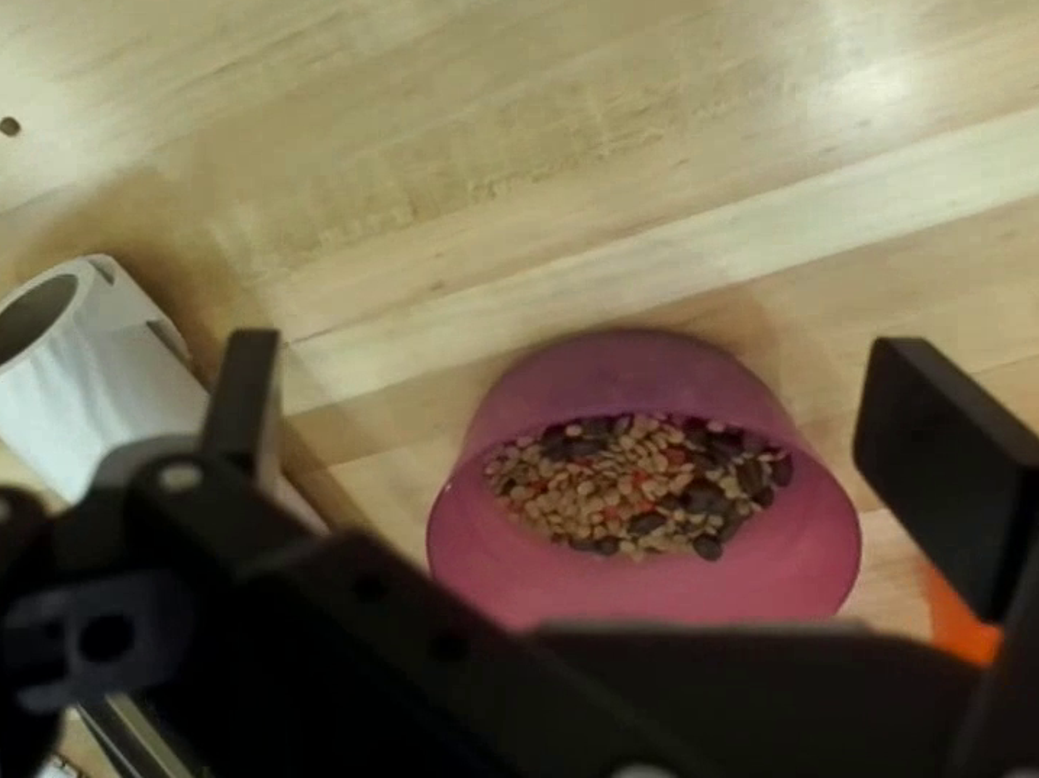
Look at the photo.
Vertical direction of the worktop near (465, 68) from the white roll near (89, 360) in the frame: up
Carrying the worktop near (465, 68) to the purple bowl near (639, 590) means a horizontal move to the right in the frame.
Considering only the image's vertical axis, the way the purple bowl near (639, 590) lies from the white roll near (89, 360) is down.
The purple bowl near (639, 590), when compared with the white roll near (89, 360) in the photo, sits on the right.
